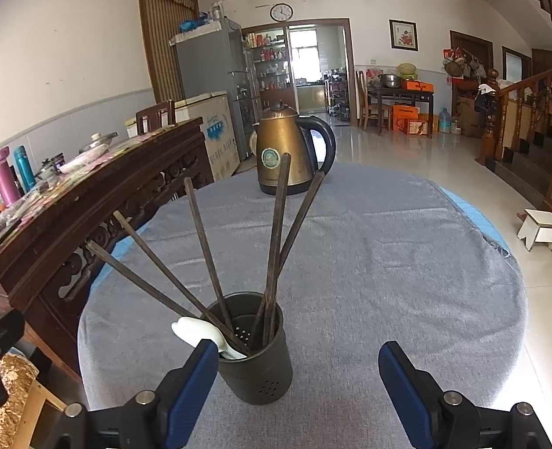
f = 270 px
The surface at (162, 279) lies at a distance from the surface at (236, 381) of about 301 mm.
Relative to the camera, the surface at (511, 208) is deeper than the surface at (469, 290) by 1266 mm.
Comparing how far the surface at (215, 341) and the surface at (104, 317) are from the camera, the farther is the surface at (104, 317).
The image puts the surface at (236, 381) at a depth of 217 mm.
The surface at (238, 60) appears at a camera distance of 2908 mm.
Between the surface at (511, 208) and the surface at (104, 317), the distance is 2536 mm.
